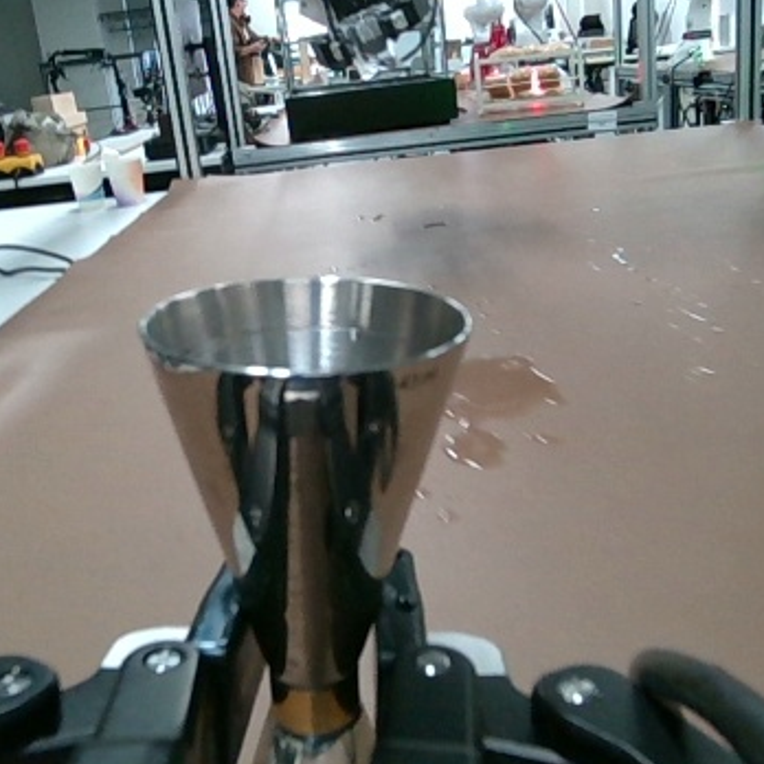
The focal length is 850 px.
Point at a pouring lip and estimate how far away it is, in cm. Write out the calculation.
Position in the image: (176, 356)
Opposite edges: (139, 327), (470, 327)
Apparent span = 470 - 139 = 331 px
True span ~ 4.9 cm
Depth = focal length * true span / apparent span = 850 * 4.9 / 331 = 12.6 cm
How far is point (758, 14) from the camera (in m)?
1.67
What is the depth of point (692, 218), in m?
0.98
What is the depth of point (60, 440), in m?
0.56
